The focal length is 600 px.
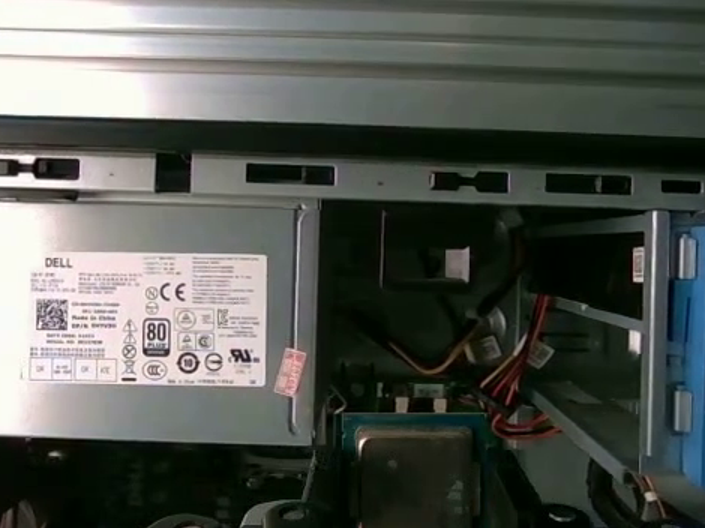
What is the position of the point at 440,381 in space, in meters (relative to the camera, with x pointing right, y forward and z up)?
(0.049, 0.334, -0.066)

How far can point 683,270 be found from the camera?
183mm

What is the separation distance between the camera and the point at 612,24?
1.126 ft

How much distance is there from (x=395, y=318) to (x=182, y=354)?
17.0 cm

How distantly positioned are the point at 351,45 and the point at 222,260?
0.206m

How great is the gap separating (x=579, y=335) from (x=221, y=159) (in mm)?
241

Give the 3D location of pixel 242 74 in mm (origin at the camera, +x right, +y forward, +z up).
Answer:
(-65, 350, 113)

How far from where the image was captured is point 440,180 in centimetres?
17.9

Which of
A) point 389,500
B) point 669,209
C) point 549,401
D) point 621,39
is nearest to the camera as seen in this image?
point 389,500

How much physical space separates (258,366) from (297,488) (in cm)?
16.9

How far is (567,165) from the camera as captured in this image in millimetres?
179

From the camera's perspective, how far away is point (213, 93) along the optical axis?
0.350 m

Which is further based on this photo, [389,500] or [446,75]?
[446,75]

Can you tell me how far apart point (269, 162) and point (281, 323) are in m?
0.051

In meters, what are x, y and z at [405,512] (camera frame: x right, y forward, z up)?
(0.013, 0.150, -0.062)

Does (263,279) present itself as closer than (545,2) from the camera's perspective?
Yes

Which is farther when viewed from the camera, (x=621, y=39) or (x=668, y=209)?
(x=621, y=39)

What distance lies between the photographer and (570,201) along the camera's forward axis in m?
0.180

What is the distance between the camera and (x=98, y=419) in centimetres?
19.5

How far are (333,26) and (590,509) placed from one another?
32.5cm

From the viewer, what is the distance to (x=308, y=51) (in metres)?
0.348

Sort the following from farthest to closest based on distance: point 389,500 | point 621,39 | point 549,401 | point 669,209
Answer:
point 621,39 > point 549,401 > point 669,209 > point 389,500

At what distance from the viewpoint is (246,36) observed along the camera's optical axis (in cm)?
34.9
